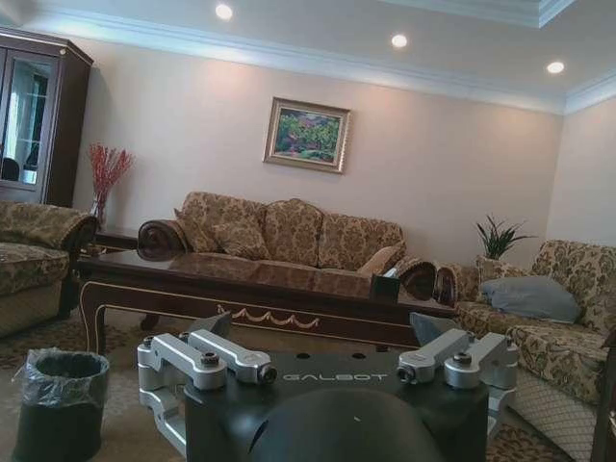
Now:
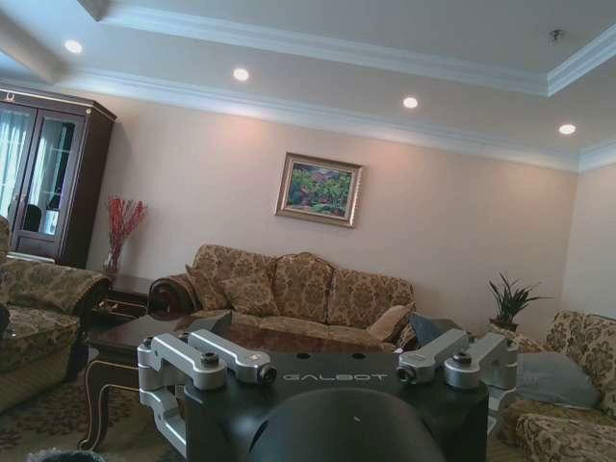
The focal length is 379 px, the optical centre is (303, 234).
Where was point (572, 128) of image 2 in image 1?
[560, 66]
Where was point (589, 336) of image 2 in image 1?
[573, 260]
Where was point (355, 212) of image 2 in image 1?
[344, 157]
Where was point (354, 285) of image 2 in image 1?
[344, 228]
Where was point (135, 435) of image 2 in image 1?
[133, 360]
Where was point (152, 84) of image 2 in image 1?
[129, 25]
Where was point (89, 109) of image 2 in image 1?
[63, 49]
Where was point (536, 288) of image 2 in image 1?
[521, 227]
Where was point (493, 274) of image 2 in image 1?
[479, 217]
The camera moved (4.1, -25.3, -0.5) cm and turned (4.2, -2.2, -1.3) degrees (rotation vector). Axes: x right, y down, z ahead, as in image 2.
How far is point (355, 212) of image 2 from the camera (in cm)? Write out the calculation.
In image 1: (344, 157)
Lens distortion: small
Without the rotation = (344, 157) rotated by (-4.2, 2.2, 1.3) degrees = (360, 186)
Disparity in y = 186 - 212 = -26 px
Pixels from centre = 186 - 234 = -48 px
Depth = (focal length * move down - pixels from centre * move ahead) / disparity = (379 * (-25.3) - (-48) * (-0.5)) / (-26) = (-9588.7 - 24) / (-26) = -9612.7 / (-26) = 369.7 cm
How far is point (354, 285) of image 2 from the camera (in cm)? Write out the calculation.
In image 1: (344, 228)
Lens distortion: small
Without the rotation = (344, 228) rotated by (-4.2, 2.2, 1.3) degrees = (359, 257)
Disparity in y = 257 - 285 = -28 px
Pixels from centre = 257 - 234 = 23 px
Depth = (focal length * move down - pixels from centre * move ahead) / disparity = (379 * (-25.3) - 23 * (-0.5)) / (-28) = (-9588.7 - (-11.5)) / (-28) = -9577.2 / (-28) = 342.0 cm
